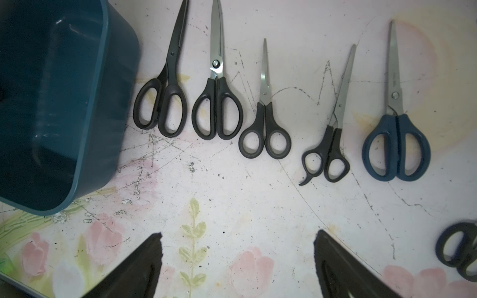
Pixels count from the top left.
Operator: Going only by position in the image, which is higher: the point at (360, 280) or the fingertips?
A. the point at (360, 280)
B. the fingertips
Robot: B
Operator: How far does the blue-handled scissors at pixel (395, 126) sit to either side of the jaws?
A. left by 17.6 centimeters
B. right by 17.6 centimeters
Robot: B
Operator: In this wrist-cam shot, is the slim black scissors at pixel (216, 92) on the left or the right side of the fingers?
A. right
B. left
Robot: B
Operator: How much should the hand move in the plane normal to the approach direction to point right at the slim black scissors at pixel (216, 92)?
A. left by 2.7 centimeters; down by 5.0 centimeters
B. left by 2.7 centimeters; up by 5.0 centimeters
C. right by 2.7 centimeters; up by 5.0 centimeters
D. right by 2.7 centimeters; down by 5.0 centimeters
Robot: B
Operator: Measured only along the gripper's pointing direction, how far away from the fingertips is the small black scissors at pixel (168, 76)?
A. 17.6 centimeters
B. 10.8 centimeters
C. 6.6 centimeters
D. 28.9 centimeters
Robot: A
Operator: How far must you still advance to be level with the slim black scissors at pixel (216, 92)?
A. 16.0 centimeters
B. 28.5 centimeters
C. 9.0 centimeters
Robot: A
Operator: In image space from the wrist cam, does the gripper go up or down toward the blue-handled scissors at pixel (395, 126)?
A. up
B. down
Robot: A
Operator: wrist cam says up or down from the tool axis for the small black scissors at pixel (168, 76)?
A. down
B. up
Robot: B
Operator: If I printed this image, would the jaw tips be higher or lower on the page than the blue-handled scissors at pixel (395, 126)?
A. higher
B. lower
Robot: B
